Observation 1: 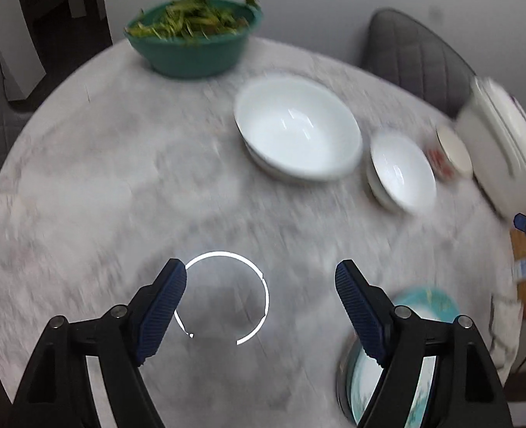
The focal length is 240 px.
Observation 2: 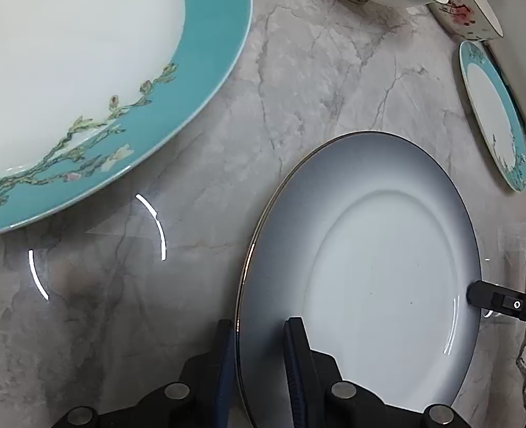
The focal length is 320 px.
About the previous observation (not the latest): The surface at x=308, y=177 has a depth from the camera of 25.4 cm.
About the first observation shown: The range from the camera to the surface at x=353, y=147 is 28.0 cm.
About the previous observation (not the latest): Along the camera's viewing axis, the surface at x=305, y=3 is 53.2 cm out.
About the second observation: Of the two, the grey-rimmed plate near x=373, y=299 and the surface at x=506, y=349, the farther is the surface at x=506, y=349.
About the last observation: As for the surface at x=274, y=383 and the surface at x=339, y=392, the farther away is the surface at x=274, y=383.
